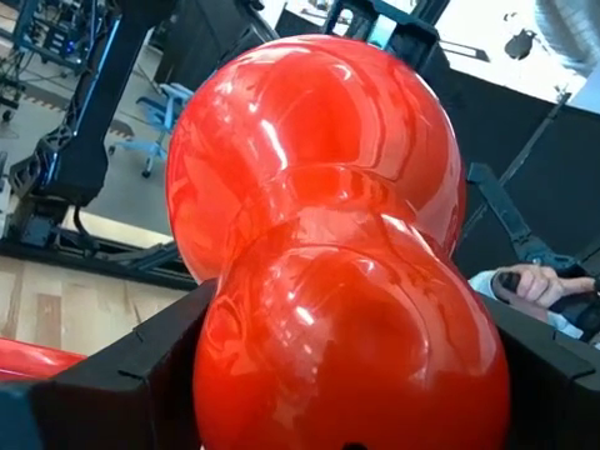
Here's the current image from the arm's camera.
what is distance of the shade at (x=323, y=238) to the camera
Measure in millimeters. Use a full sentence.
From the viewpoint of this photo, the shade at (x=323, y=238) is 75 millimeters away.

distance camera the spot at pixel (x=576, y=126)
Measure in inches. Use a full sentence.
The z-distance from the camera to the spot at pixel (x=576, y=126) is 68.3 inches.

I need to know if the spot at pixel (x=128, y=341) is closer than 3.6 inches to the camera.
Yes.

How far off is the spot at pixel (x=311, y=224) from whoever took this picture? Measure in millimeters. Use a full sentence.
From the viewpoint of this photo, the spot at pixel (x=311, y=224) is 81 millimeters away.

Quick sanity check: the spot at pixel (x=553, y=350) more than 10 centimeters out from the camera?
No.

